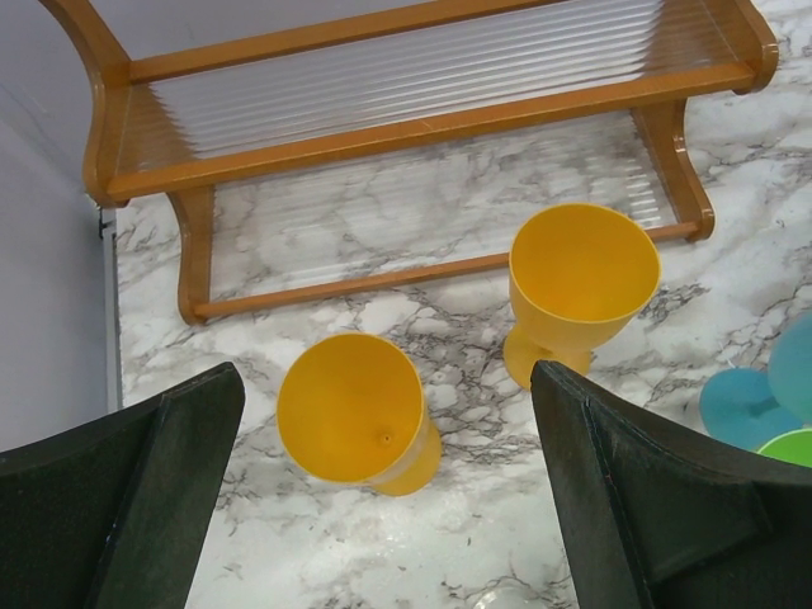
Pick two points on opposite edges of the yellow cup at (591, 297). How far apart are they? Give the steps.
Physical size ≈ 7.7 cm
Edge pixels: (511, 293), (647, 300)
Apparent size = √((647 − 511)² + (300 − 293)²) = 136 px
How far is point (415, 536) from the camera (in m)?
0.391
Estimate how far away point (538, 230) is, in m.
0.315
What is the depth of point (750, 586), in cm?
6.0
